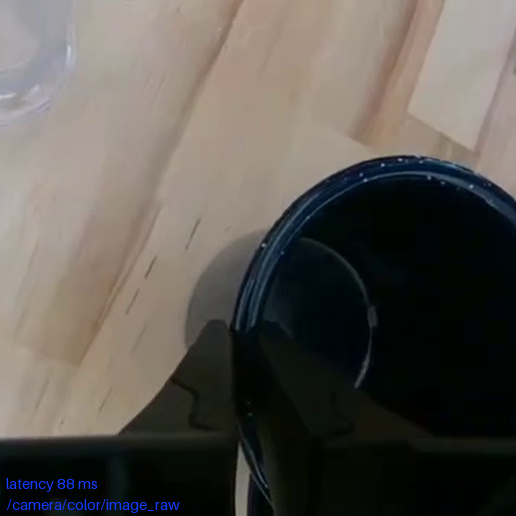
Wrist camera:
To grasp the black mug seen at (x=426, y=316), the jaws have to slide right.
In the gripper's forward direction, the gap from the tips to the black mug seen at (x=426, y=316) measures 4 centimetres.
